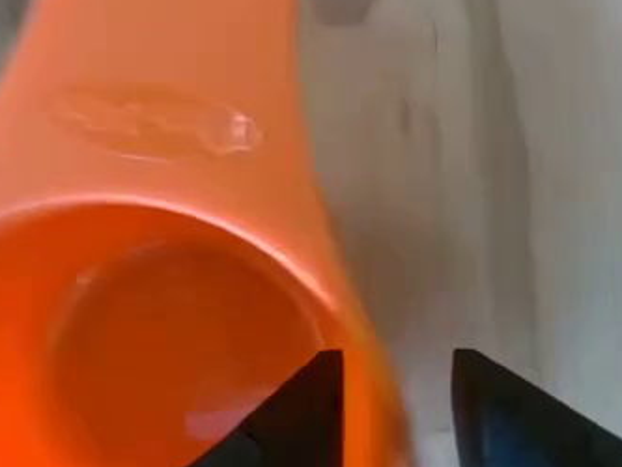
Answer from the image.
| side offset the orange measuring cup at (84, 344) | 2.6 inches to the left |
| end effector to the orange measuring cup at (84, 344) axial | 0.8 inches |
